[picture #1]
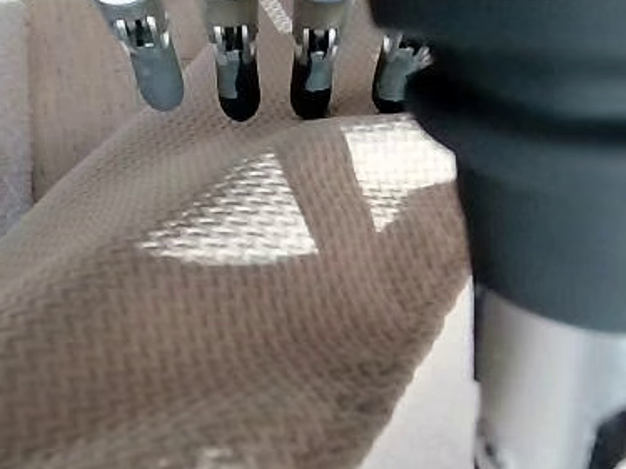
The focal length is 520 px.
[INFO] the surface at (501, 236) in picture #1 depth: 77 mm
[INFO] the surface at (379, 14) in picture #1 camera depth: 75 mm
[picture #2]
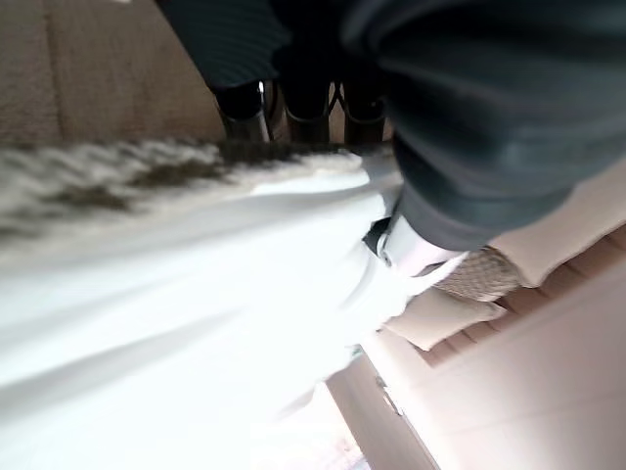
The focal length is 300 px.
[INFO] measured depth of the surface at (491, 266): 1095 mm
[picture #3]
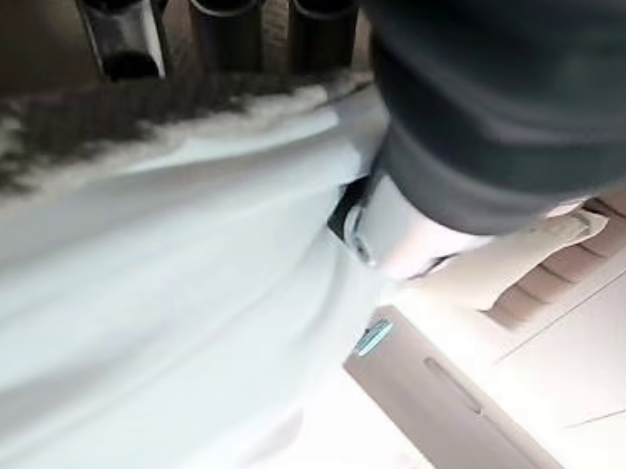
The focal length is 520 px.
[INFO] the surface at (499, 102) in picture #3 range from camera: 99 mm
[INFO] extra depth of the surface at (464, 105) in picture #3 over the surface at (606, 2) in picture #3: 31 mm
